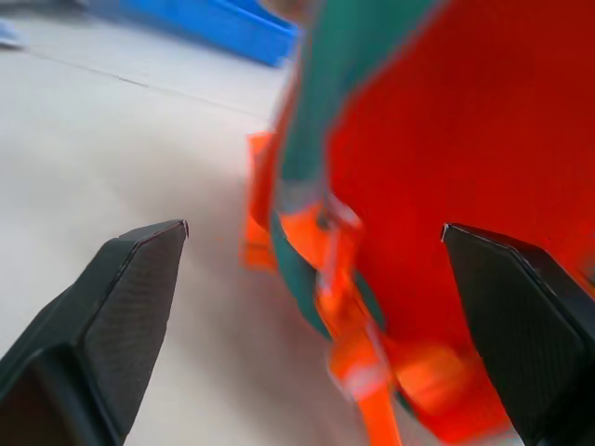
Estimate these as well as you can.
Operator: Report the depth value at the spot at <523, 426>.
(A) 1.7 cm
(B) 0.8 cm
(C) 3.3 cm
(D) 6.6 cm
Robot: D
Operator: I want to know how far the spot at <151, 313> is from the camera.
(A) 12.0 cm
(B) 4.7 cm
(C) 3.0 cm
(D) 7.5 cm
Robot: D
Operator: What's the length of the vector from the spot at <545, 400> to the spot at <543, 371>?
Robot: 0.5 cm
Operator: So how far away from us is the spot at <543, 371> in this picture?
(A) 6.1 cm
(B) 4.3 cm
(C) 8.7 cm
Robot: A
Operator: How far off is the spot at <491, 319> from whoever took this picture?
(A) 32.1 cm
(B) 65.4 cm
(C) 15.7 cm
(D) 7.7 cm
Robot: D
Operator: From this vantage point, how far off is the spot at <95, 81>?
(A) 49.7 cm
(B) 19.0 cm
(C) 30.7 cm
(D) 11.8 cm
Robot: C
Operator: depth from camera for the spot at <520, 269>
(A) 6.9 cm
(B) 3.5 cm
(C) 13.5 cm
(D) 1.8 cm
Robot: A
